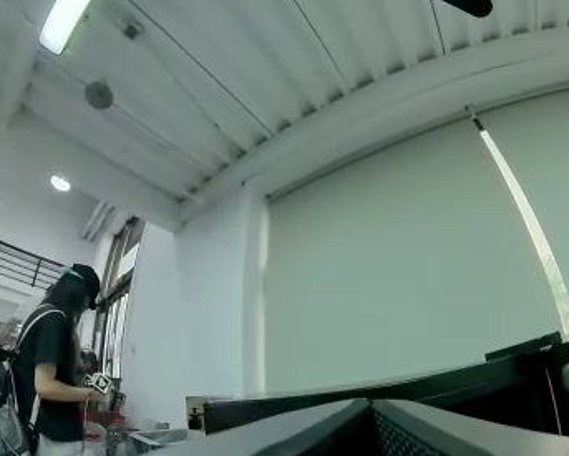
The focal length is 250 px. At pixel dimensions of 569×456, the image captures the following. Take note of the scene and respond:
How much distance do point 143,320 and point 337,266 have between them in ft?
7.950

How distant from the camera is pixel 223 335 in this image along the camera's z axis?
1.678 metres

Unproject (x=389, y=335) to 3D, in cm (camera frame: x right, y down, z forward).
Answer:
(51.8, 55.1, 111.7)

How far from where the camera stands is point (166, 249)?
2.911 metres

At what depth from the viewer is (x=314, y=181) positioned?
79.83 inches

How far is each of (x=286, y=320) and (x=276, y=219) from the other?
2.796 ft

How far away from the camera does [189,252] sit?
2478 mm

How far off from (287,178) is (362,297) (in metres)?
1.226

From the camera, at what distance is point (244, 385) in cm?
138.0

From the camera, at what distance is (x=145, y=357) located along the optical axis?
2.421 meters

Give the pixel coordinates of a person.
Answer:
[55, 375]

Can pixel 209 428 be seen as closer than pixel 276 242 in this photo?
Yes

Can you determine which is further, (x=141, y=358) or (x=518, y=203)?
(x=141, y=358)

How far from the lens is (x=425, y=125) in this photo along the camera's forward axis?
1562 millimetres

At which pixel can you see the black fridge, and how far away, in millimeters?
(495,378), 137 millimeters

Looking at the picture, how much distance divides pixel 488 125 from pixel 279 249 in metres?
1.720

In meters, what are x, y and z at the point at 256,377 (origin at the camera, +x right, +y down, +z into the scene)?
(-0.225, 0.927, 1.449)

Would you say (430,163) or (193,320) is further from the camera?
(193,320)

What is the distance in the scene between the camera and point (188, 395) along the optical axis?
170.3 cm
